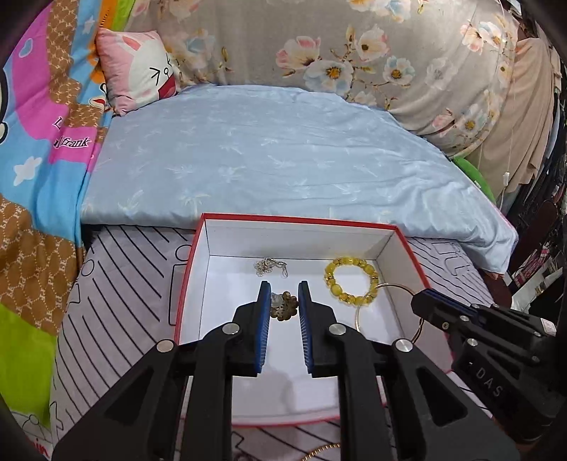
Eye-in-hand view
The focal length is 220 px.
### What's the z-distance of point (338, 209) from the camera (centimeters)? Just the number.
29.7

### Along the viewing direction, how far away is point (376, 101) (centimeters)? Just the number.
88.0

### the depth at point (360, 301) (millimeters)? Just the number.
233

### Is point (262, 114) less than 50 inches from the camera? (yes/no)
Yes.

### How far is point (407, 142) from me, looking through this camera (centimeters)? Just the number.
75.2

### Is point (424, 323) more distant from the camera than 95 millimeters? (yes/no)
Yes.

